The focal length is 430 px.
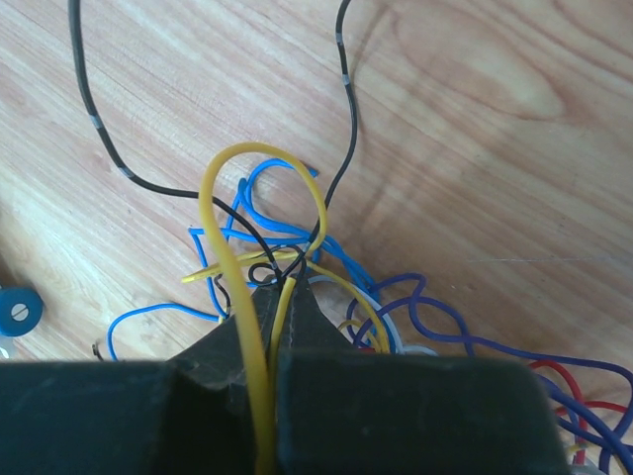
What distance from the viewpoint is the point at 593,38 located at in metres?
0.09

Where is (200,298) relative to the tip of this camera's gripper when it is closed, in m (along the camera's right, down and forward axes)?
(-0.037, 0.009, 0.032)

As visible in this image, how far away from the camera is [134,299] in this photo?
20.1 centimetres

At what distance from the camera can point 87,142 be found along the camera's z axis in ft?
0.53

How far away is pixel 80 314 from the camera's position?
228 mm

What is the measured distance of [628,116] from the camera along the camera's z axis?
0.09m

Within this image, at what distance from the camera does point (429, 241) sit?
0.13 m

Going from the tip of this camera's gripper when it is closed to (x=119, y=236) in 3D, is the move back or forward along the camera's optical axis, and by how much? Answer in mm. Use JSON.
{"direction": "forward", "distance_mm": 33}

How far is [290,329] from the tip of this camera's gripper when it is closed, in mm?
54

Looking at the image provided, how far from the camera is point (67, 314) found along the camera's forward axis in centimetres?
23.4

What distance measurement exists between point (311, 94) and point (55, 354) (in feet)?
0.83

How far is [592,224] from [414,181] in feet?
0.15

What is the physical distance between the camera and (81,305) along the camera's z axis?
0.733 ft

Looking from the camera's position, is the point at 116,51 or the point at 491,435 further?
the point at 116,51

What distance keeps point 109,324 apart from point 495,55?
214mm

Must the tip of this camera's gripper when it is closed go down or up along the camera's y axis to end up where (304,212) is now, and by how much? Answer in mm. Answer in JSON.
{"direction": "up", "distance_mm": 25}

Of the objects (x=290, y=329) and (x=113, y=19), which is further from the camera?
(x=113, y=19)

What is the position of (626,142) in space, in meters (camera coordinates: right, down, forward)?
(0.069, -0.021, 0.096)

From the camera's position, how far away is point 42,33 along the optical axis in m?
0.14

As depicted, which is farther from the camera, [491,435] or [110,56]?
[110,56]

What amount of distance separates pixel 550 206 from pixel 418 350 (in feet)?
0.22

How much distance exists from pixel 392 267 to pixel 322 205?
30mm

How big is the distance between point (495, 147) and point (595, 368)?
0.241ft

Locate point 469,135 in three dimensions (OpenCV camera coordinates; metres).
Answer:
(0.038, -0.026, 0.108)

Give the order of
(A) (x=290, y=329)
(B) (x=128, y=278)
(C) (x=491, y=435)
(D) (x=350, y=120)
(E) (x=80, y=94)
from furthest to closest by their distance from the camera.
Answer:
(B) (x=128, y=278) > (E) (x=80, y=94) > (D) (x=350, y=120) > (A) (x=290, y=329) > (C) (x=491, y=435)

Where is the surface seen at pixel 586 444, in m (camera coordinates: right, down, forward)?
(0.079, 0.061, 0.128)

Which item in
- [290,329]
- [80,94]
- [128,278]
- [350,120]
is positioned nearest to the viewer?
[290,329]
